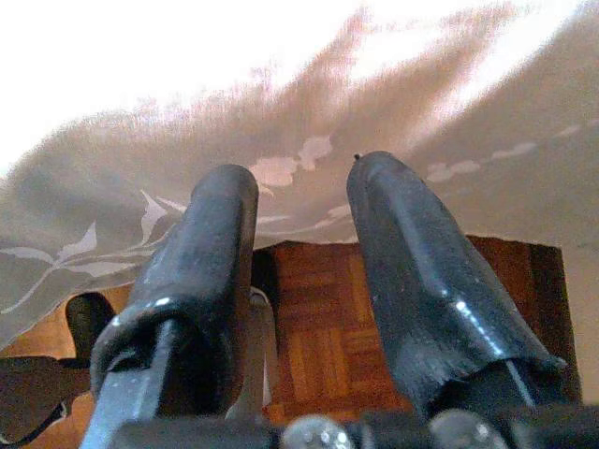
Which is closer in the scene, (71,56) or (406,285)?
(406,285)

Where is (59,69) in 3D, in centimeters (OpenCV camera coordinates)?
(-7.8, -4.8, 11.8)

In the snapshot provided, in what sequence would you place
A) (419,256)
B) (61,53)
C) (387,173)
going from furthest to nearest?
1. (61,53)
2. (387,173)
3. (419,256)

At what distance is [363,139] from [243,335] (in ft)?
0.33

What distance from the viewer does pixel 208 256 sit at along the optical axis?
60mm

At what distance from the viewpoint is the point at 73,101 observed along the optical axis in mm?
120

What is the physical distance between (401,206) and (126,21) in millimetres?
105

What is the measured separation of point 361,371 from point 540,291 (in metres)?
0.36

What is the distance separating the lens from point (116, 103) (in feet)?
0.40

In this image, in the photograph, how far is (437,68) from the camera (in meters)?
0.12

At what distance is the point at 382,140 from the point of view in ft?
0.48

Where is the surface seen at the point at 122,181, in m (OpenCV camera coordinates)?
(-0.073, -0.015, 0.149)

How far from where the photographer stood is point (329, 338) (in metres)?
0.69

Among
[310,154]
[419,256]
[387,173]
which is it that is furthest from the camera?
[310,154]

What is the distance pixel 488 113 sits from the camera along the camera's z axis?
0.14m

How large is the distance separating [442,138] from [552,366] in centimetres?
10.9

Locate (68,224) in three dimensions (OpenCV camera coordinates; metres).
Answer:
(-0.106, 0.002, 0.168)

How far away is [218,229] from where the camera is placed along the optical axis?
6.4 cm

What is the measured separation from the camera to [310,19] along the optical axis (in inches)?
4.48

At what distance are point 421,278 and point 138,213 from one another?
151 mm

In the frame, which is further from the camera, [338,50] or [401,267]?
[338,50]

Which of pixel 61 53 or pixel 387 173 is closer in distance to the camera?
pixel 387 173
